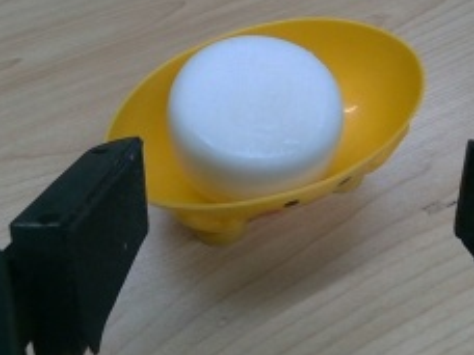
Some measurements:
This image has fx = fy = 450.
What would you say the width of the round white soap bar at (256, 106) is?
About 6.1 cm.
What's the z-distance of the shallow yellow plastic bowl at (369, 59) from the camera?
Close to 19.4 cm.
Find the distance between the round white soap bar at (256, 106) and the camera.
I'd say 15.7 cm.
